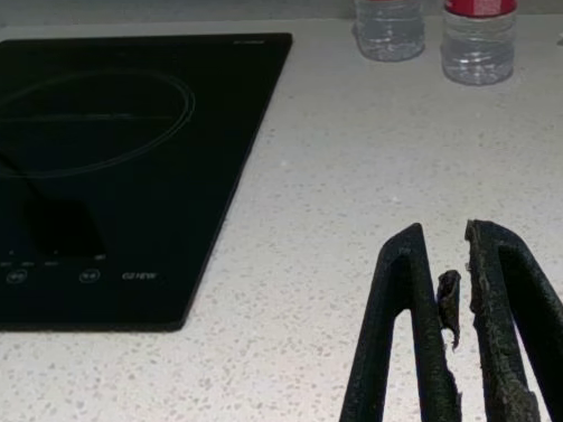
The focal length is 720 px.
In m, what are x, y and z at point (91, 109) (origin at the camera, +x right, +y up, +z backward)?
(-0.152, 0.082, -0.629)

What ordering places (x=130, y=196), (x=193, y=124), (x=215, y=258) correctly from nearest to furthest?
(x=215, y=258), (x=130, y=196), (x=193, y=124)

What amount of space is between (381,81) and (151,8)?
0.290 metres

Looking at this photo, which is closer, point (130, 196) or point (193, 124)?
point (130, 196)

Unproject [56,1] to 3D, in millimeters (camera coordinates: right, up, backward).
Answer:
(-230, 217, -817)

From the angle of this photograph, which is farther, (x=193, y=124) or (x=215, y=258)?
(x=193, y=124)

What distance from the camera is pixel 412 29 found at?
65.0 centimetres

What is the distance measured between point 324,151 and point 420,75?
0.149 m

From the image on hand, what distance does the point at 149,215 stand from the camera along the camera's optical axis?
1.601 ft

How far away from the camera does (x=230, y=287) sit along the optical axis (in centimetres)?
42.1

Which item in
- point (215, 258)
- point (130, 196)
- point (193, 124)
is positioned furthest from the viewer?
point (193, 124)

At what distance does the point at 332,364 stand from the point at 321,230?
11.5cm

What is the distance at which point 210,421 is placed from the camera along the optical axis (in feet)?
1.122

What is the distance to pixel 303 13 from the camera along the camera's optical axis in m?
0.762

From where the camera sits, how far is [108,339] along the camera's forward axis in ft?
1.311

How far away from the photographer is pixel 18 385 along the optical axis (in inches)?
15.02

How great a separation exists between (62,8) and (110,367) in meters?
0.540

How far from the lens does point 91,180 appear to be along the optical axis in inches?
21.09

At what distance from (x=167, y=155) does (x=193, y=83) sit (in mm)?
120

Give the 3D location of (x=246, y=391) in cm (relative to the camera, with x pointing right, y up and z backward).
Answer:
(-1.6, -8.9, -35.4)

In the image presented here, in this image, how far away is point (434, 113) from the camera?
567 millimetres

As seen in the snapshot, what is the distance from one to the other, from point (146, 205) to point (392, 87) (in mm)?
239
